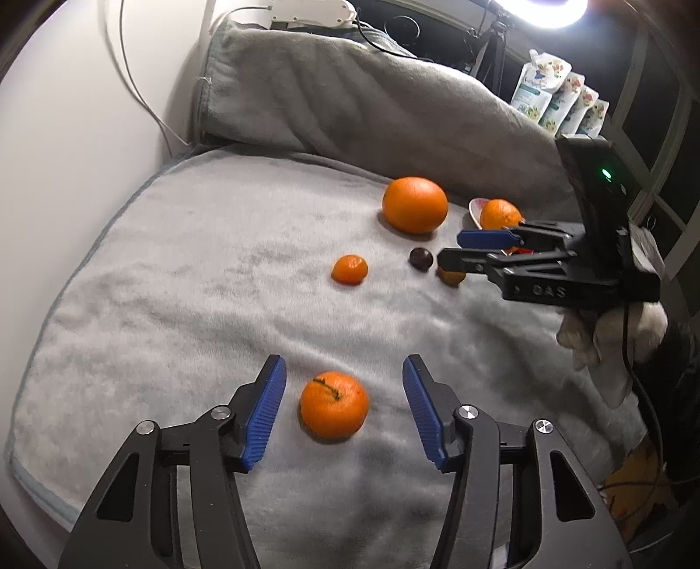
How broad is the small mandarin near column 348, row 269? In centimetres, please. 2.9
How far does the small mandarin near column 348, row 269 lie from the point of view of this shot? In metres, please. 0.213
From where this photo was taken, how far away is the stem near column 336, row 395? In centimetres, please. 12.6
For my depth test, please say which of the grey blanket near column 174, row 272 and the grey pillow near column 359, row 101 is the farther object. grey pillow
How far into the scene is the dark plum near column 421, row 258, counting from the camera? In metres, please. 0.248
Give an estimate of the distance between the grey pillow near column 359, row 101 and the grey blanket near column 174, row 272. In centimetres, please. 29.4
